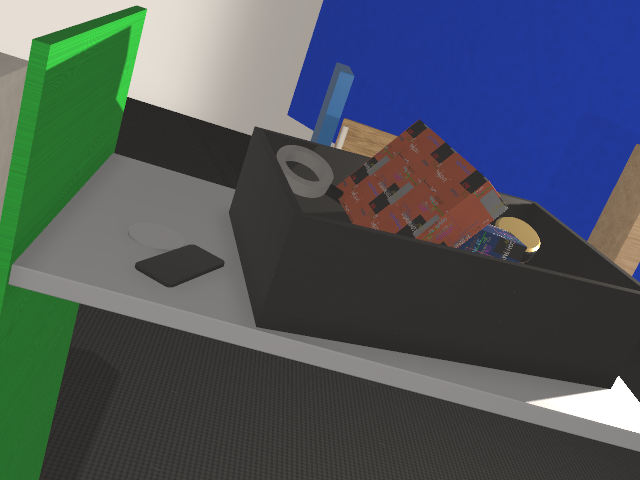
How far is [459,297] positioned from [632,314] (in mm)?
295

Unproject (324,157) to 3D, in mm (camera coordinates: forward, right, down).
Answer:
(1277, 8, -150)

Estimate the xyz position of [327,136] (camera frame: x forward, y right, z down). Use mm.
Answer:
(3445, 37, -508)

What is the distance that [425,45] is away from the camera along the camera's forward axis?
5.65 meters

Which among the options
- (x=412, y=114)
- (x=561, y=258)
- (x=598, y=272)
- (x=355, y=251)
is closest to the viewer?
(x=355, y=251)

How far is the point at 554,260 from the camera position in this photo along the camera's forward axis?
51.71 inches

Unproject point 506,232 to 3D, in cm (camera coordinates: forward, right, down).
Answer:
(112.2, 29.8, -1.2)

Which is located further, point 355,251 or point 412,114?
point 412,114

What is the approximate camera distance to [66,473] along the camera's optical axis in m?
1.86

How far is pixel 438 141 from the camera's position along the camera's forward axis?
1.14 m

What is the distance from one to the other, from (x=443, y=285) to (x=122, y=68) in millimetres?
683

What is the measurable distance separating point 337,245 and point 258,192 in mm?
233

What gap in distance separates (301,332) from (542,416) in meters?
0.37

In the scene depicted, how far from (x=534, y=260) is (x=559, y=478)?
5.125 ft

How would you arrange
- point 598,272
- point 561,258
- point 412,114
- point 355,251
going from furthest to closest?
point 412,114 → point 561,258 → point 598,272 → point 355,251

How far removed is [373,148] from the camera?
3060 millimetres

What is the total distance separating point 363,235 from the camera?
0.92 metres

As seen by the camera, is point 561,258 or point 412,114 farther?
point 412,114

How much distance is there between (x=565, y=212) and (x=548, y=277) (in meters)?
4.04

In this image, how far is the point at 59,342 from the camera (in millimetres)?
1415

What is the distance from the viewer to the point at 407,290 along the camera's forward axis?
97.1 cm

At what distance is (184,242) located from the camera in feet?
3.63
